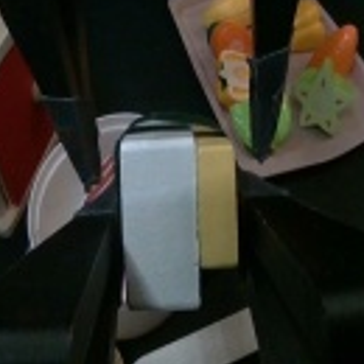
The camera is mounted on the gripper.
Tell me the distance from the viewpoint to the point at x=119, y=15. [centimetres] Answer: Maybe 49.0 centimetres.
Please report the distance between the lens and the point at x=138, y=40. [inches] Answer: Depth: 18.4 inches.
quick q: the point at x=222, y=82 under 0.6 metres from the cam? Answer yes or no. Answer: yes
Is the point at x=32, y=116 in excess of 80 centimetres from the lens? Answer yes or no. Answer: no
